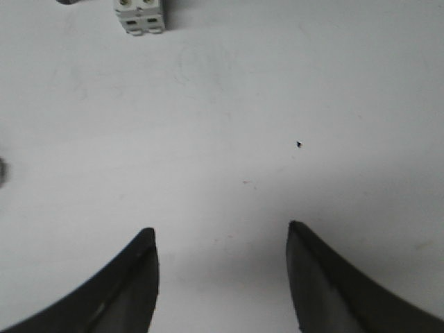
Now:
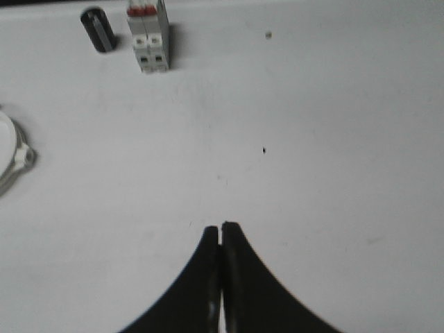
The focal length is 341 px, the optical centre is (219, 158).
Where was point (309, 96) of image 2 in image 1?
[353, 62]
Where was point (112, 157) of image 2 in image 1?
[107, 164]
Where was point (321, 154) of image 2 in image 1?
[368, 146]
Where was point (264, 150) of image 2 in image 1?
[299, 145]
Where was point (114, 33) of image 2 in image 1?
out of view
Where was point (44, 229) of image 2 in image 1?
[41, 264]
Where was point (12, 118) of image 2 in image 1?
out of view
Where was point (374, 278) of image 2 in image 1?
[420, 292]
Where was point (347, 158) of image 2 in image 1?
[398, 150]
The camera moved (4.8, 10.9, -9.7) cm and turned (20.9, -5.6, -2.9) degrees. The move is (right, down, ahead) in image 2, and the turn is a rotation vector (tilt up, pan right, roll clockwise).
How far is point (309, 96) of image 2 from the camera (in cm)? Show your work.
Match in image 1: (353, 62)
Lens distortion: small
Without the rotation = (353, 62) rotated by (-20.9, 5.6, 2.9) degrees = (390, 195)
Disparity in y = 195 - 96 = 99 px
Pixels from centre = 195 - 158 = 37 px
Depth = (focal length * move down - pixels from centre * move ahead) / disparity = (341 * 10.9 - 37 * (-9.7)) / 99 = (3716.9 - (-358.9)) / 99 = 4075.8 / 99 = 41.2 cm
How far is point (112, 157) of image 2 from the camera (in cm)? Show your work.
Match in image 1: (107, 164)
Lens distortion: small
Without the rotation = (107, 164) rotated by (-20.9, 5.6, 2.9) degrees = (133, 288)
Disparity in y = 288 - 157 = 131 px
Pixels from centre = 288 - 158 = 130 px
Depth = (focal length * move down - pixels from centre * move ahead) / disparity = (341 * 10.9 - 130 * (-9.7)) / 131 = (3716.9 - (-1261)) / 131 = 4977.9 / 131 = 38.0 cm
